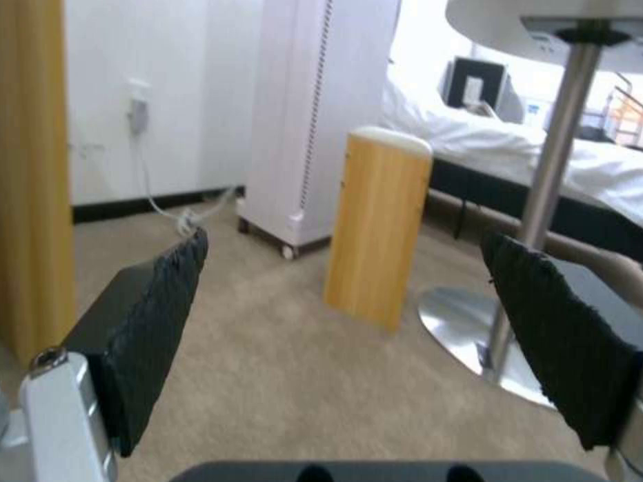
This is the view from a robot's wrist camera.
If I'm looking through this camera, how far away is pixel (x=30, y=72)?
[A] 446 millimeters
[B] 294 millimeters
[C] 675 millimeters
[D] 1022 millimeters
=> [A] 446 millimeters
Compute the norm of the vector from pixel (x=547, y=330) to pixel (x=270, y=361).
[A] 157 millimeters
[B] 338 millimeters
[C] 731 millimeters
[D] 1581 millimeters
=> [C] 731 millimeters
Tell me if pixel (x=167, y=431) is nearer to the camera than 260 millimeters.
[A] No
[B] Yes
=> [A] No
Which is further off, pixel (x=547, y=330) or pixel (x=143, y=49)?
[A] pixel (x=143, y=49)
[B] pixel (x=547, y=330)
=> [A] pixel (x=143, y=49)
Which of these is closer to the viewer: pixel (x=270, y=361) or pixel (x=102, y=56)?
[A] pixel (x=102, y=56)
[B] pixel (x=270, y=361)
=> [B] pixel (x=270, y=361)
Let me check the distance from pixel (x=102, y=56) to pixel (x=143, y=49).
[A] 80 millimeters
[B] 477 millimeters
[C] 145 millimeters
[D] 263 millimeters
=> [C] 145 millimeters
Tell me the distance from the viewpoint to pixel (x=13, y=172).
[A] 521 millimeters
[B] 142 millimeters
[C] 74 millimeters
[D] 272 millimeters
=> [A] 521 millimeters
